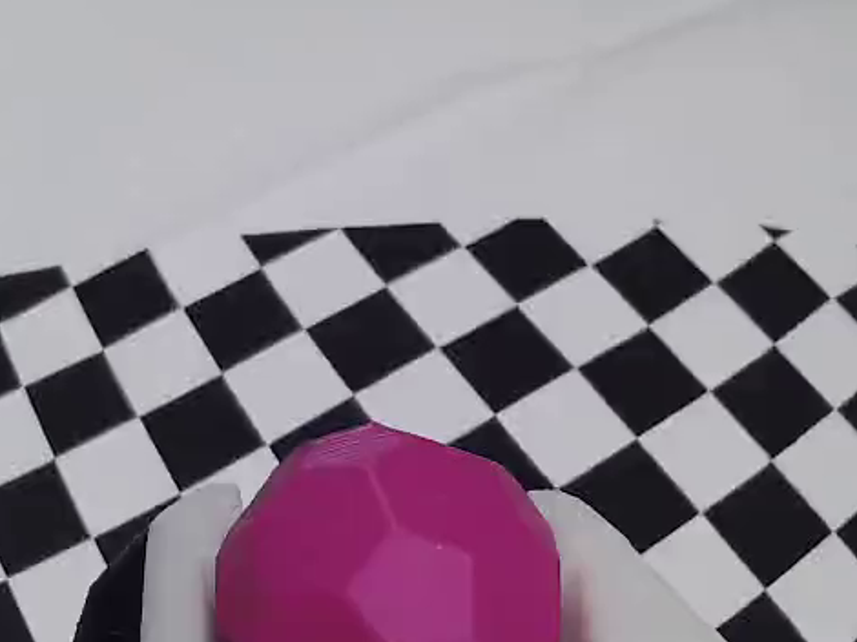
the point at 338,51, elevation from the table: 0 inches.
